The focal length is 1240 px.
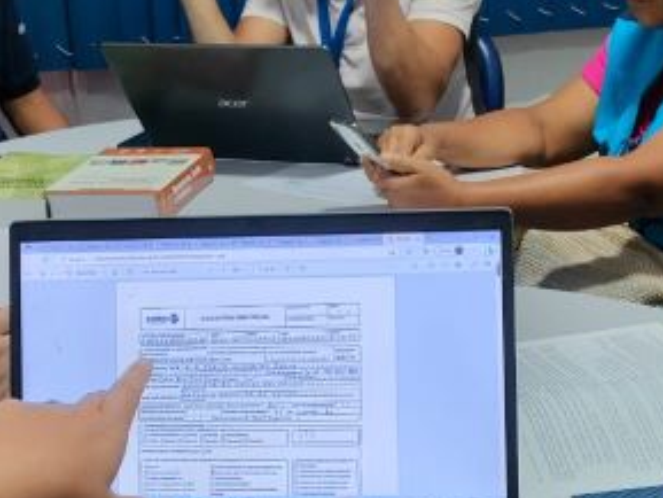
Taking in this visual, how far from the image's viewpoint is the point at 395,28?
2.39 metres

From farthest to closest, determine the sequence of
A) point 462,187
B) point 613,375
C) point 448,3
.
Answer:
point 448,3 > point 462,187 > point 613,375

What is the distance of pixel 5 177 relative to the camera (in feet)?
5.52

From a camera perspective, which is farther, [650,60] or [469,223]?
[650,60]

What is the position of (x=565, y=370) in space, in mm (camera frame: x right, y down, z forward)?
(230, 120, 1232)

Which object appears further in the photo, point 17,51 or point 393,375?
point 17,51

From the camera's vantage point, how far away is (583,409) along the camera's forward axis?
1.15 m

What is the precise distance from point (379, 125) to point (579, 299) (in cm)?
103

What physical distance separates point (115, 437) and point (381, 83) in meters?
1.73

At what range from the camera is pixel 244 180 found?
1.90 metres

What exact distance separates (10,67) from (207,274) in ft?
6.51

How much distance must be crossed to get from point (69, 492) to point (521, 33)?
2.65 metres

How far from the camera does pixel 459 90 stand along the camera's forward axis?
260 cm

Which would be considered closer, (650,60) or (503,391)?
(503,391)

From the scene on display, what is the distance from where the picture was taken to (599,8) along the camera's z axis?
10.7 ft

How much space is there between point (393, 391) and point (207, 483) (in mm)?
157

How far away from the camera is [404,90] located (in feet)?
8.06

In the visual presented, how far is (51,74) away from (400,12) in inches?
45.4

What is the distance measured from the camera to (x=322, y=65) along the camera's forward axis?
5.75 ft

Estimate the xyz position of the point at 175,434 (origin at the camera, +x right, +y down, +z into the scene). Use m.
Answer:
(-0.12, 0.14, 0.94)

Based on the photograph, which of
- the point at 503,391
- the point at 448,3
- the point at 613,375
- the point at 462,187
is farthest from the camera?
the point at 448,3

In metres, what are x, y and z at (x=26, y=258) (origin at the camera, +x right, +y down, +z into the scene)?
(-0.24, 0.01, 0.95)

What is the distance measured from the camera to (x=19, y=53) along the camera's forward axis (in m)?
2.77
